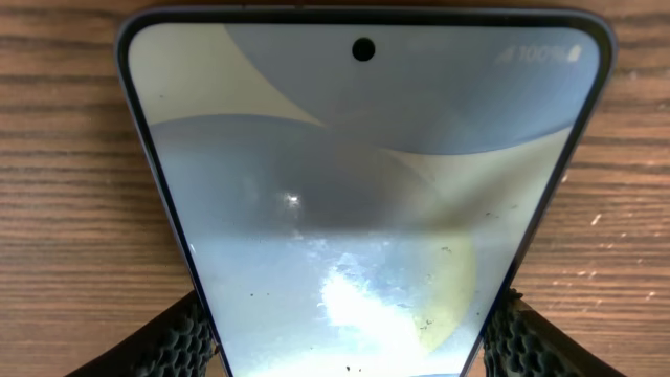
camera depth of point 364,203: 6.4 cm.
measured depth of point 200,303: 8.5 cm.
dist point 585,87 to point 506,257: 3.6 cm.
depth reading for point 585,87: 5.2 cm.
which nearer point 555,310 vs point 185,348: Point 185,348.
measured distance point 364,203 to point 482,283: 3.6 cm.
